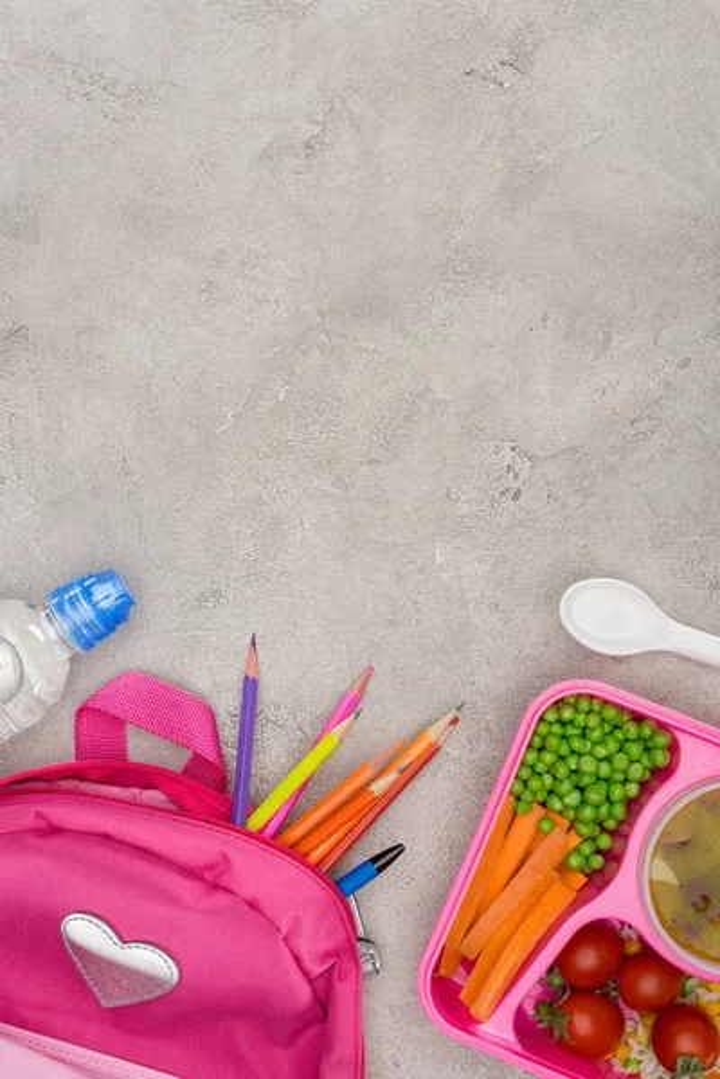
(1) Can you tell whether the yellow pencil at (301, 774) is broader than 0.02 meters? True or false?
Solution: false
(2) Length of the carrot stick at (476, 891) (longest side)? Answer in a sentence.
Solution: Tip to tip, the carrot stick at (476, 891) measures about 0.084 meters.
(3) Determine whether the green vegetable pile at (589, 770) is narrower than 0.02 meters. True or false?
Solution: false
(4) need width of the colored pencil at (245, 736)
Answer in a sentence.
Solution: Measured across, the colored pencil at (245, 736) comes to 0.007 meters.
